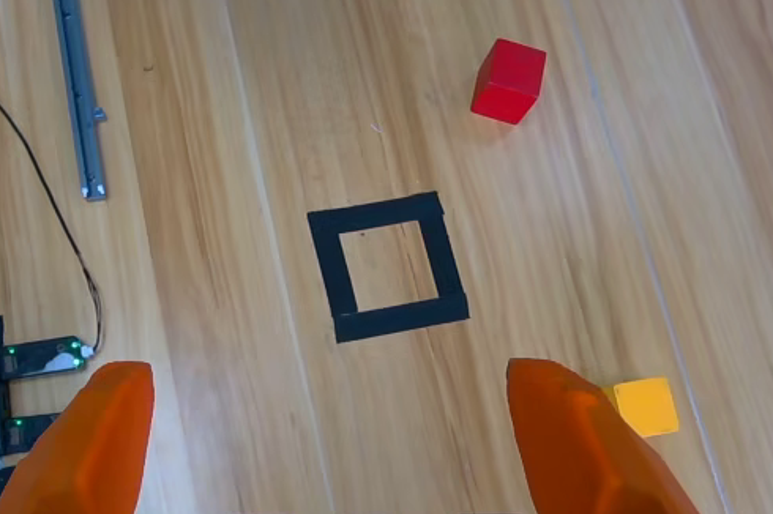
For someone standing behind the camera and looking the same way, is the small yellow cube seen at (642,401) to their left or right?
Answer: right
Which side of the small yellow cube seen at (642,401) would I tap, left or right as seen in the image, to move it closer to the red cube seen at (508,82)?
Answer: right
For a narrow frame that holds only half the photo, right or left, which half should go in so the red cube seen at (508,82) is included?
Answer: right
